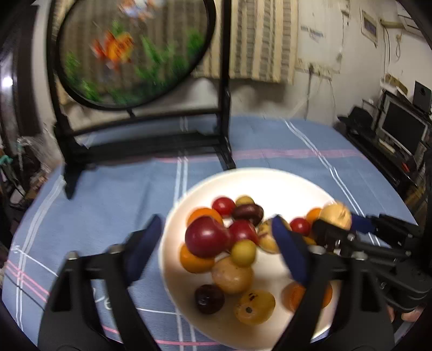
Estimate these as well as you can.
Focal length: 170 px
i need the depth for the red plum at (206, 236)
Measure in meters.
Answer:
The red plum at (206, 236) sits about 0.136 m away.
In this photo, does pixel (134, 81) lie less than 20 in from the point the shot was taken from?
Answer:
yes
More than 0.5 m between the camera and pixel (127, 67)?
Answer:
no
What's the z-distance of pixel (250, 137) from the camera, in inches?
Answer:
Roughly 15.6 in from the viewpoint.
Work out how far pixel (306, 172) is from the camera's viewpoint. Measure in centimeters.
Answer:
It's 29.4 cm away.
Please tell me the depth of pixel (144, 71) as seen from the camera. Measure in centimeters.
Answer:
Roughly 22.0 cm.
